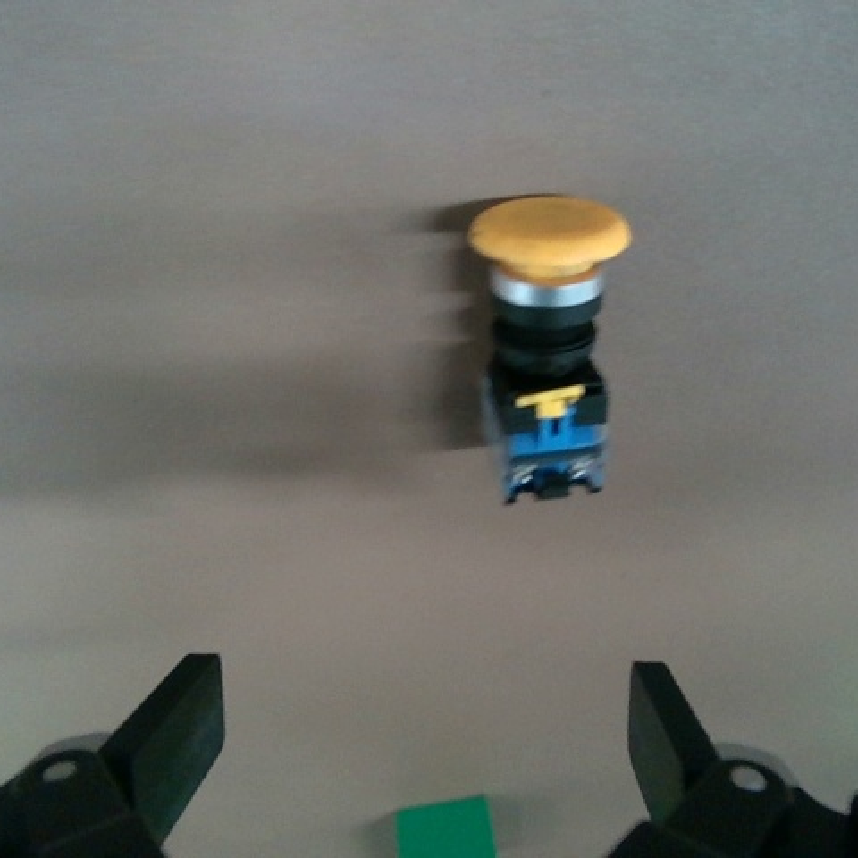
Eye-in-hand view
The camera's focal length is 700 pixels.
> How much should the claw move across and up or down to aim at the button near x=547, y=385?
Right by 3.0 centimetres, then up by 7.4 centimetres.
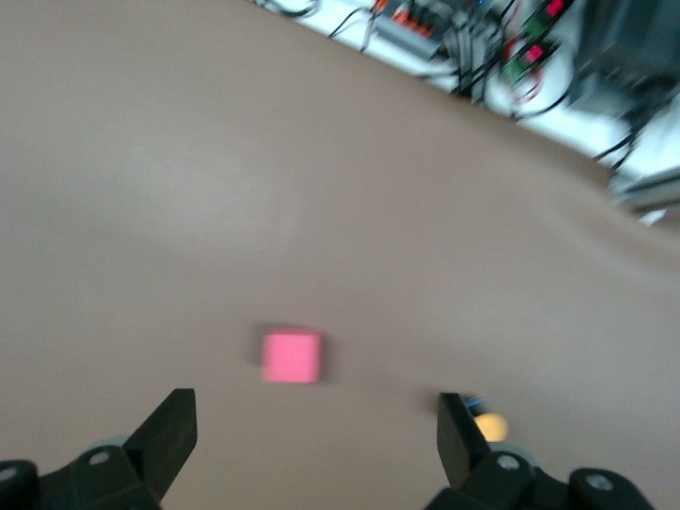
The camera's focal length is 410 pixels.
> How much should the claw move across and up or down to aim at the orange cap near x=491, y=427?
Right by 18.9 centimetres, then down by 17.0 centimetres.
